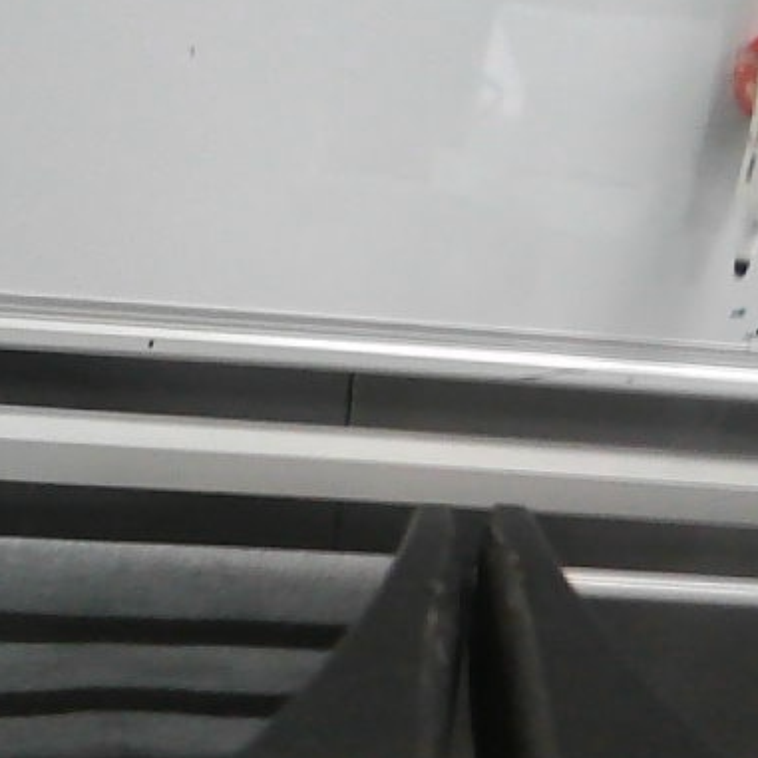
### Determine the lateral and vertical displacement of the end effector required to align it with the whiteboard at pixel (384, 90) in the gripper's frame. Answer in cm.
2.3 to the left, 2.6 up

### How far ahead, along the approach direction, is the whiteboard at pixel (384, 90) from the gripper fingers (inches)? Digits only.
8.1

